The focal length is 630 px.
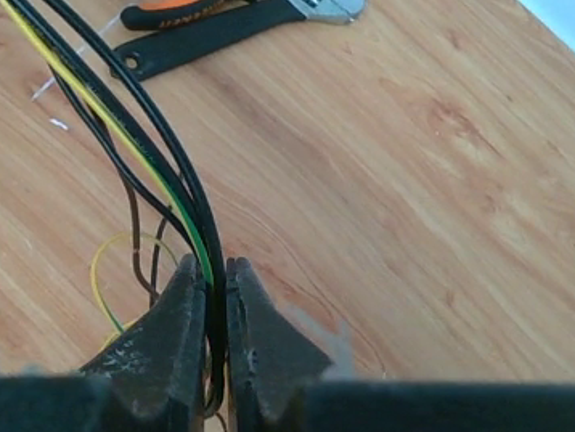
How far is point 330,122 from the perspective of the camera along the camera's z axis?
0.384m

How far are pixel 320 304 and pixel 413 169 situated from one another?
115 mm

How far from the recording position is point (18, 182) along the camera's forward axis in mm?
292

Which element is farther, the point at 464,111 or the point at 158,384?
the point at 464,111

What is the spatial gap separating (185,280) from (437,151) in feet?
1.030

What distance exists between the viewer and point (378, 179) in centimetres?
38.3

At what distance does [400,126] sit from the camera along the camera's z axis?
406 mm

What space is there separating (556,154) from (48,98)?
1.127 feet

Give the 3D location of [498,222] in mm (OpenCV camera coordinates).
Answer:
(132, 4, 409)

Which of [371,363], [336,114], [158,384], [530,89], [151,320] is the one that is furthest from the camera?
[530,89]

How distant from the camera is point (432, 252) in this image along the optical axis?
0.379 meters

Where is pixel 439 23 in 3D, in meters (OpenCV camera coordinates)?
(0.109, -0.140, 0.459)

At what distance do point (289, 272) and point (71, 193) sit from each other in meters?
0.120

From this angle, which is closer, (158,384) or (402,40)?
(158,384)

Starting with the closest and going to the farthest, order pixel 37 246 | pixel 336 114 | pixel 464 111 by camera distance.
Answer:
pixel 37 246 < pixel 336 114 < pixel 464 111

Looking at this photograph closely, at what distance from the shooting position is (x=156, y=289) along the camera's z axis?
0.302 metres

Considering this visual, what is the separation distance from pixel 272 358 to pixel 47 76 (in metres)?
0.279

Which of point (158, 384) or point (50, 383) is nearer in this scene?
point (50, 383)

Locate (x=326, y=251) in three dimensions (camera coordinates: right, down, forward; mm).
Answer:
(21, 19, 349)

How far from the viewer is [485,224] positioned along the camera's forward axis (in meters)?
0.404

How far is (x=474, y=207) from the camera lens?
405mm

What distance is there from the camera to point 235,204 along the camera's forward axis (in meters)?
0.337

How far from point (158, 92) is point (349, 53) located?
13.8 cm
